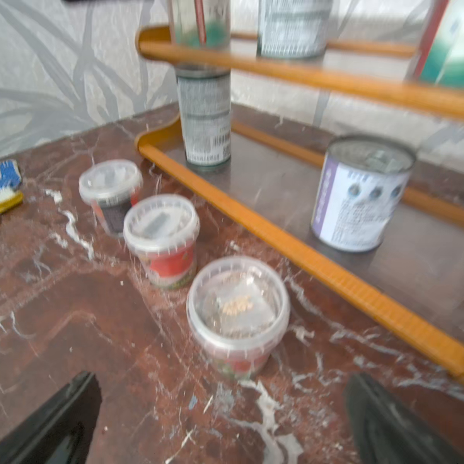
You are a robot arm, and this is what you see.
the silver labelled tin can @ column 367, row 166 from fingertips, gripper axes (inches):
4.8 to the right; 1.5 up; 6.2 forward
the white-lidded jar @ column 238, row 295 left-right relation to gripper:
right
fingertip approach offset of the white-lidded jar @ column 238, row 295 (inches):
3.3
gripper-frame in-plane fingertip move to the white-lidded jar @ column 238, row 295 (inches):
0.4 to the right; 1.2 down
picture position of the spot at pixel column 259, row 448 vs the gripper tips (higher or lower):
lower
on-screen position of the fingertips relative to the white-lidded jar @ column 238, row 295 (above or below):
below
